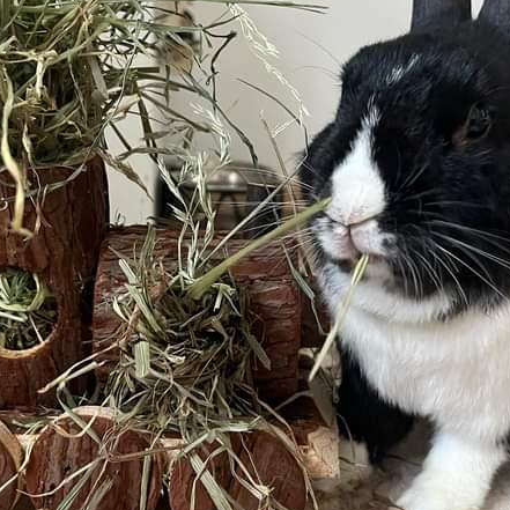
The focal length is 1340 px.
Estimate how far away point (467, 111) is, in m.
0.511
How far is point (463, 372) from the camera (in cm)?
55.2
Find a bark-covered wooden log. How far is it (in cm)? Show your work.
Location: (39, 255)
Opposite edges: (0, 407), (39, 169)
Span in the image = √((39 − 0)² + (407 − 169)²) = 241 px
True span ≈ 9.7 cm
Distance = focal length × true span / span in the image = 1340 × 9.7 / 241 = 53.9 cm
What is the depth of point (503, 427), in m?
0.575
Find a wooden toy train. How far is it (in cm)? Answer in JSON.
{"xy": [49, 449], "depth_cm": 52.7}
